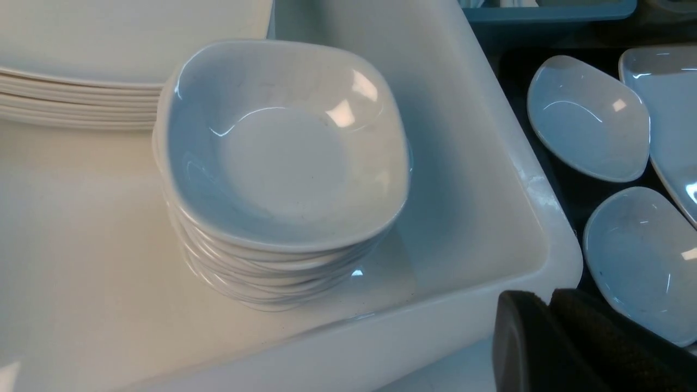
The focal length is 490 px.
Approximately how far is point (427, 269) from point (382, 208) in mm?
137

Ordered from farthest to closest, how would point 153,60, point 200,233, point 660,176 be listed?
point 660,176 > point 153,60 > point 200,233

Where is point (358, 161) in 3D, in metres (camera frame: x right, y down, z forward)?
(0.004, -0.022, 0.270)

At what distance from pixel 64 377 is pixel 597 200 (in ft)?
1.47

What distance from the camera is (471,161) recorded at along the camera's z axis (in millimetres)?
298

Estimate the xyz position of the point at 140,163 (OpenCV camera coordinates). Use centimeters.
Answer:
(-16.2, -3.0, 38.1)

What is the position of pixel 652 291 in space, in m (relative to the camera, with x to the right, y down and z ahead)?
(0.257, 0.076, 0.421)

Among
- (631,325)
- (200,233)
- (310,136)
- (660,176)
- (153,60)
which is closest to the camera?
(631,325)

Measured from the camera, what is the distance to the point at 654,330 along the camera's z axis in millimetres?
398

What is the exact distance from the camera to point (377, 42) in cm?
37.2

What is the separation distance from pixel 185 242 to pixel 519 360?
191 mm

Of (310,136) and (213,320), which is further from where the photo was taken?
(213,320)

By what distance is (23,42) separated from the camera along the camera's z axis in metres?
0.32

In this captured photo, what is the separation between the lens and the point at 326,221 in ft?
0.81

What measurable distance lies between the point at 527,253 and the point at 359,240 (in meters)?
0.10

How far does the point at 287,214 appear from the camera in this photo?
0.25m

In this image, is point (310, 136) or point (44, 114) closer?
point (310, 136)

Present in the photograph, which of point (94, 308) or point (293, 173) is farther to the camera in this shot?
point (94, 308)

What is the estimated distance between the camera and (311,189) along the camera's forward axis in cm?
26.1

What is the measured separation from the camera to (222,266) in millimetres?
241

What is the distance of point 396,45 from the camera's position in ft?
1.14

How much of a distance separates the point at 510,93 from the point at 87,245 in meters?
0.38

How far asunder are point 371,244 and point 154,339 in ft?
0.59
